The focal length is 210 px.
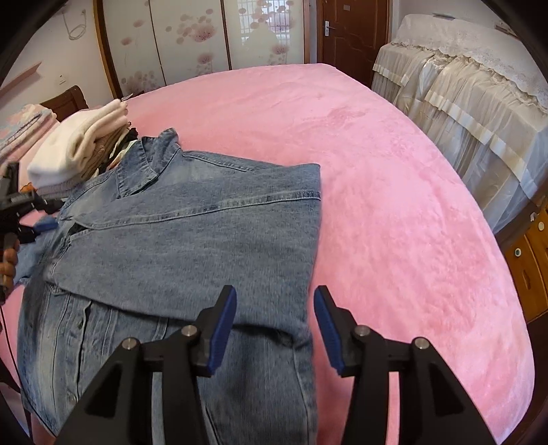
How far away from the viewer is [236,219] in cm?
24.1

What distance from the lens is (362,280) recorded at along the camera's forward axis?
7.59 inches

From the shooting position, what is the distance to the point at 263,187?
0.268 m

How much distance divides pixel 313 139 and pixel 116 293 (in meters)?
0.395

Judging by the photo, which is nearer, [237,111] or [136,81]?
[237,111]

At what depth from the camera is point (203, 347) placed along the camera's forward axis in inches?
2.73

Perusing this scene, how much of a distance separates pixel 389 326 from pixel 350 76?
9.636 ft

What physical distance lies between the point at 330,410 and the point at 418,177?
0.349 meters

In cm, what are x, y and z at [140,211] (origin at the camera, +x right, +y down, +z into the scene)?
(-19.7, -3.5, 26.4)

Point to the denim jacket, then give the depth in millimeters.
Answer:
(192,239), 228 millimeters

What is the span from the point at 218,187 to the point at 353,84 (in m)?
0.745

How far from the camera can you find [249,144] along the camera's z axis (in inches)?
14.25

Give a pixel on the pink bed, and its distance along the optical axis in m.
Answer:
[393,205], 0.247 m

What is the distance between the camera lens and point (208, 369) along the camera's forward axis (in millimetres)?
61

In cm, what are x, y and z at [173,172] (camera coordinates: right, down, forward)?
(-17.0, -10.6, 31.6)

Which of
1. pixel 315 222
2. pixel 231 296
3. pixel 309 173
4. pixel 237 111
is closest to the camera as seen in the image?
pixel 231 296

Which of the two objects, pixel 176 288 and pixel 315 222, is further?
pixel 315 222

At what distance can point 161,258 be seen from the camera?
214 millimetres

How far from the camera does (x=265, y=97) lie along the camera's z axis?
1.815ft
